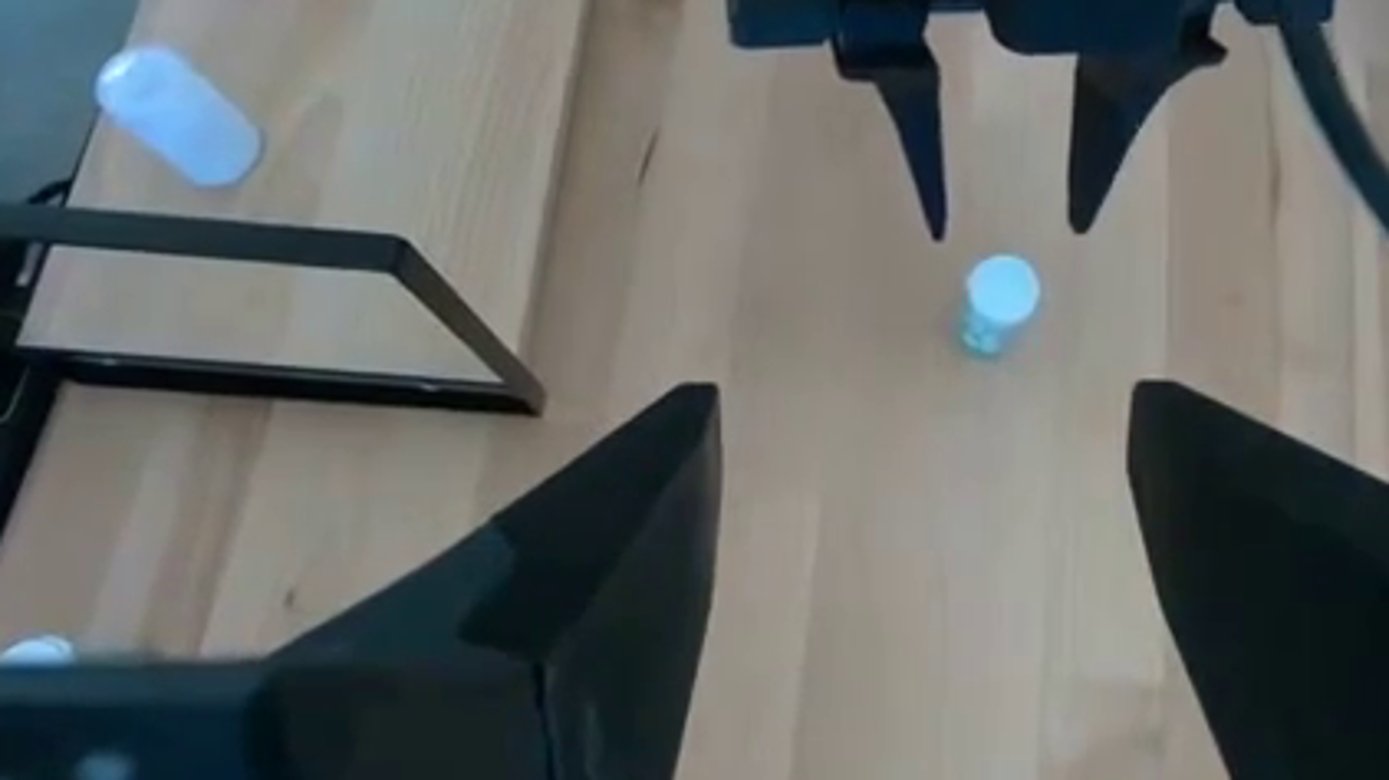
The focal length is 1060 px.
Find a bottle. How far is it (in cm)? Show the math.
Pixel: (159, 100)
Endpoints: (112, 56), (242, 173)
Size in the image = √((242 − 112)² + (173 − 56)²) = 175 px
Real size ≈ 6.6 cm
Depth = focal length × real size / size in the image = 1060 × 6.6 / 175 = 40.0 cm
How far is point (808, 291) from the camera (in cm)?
47.1
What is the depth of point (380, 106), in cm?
45.1
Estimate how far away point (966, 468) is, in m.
0.444
